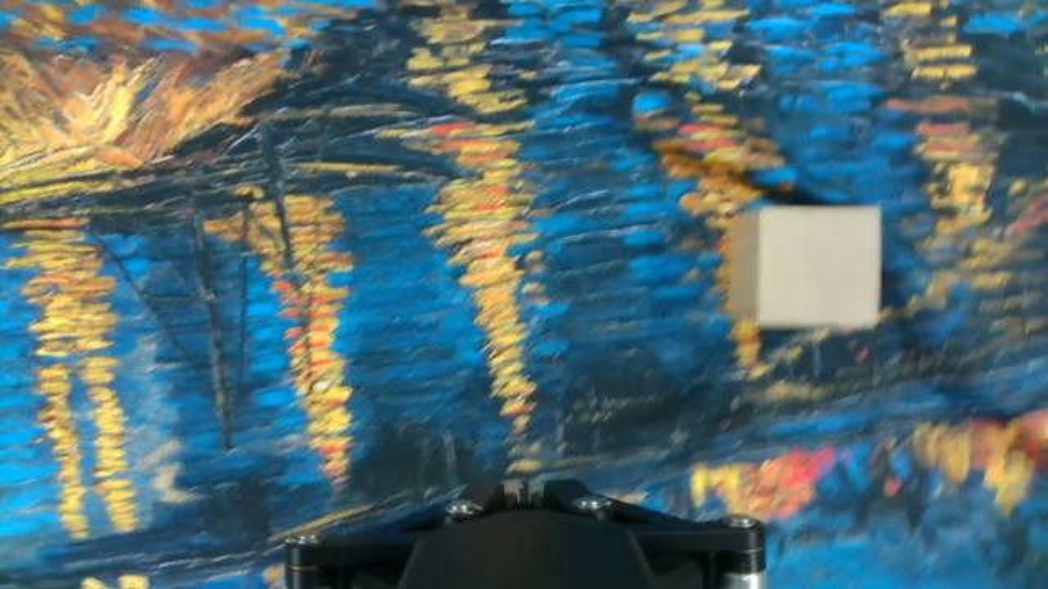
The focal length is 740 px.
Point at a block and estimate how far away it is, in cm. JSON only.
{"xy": [806, 247], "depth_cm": 37.7}
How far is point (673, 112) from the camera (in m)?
0.432
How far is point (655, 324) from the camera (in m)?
0.439
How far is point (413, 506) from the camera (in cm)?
44.4
